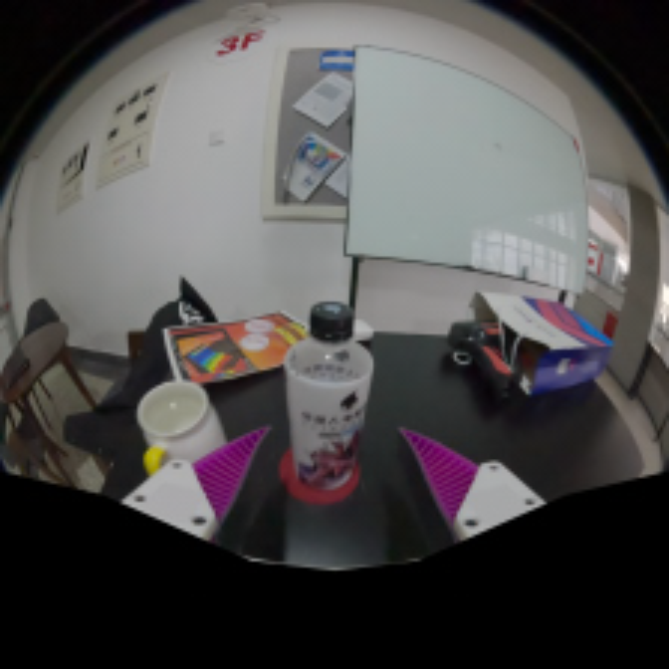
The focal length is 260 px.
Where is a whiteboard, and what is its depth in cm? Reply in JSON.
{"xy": [449, 165], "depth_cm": 66.6}
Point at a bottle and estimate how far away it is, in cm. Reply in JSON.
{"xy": [330, 374], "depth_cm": 17.6}
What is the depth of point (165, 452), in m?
0.18
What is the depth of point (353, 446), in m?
0.22
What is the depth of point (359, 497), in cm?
23.7
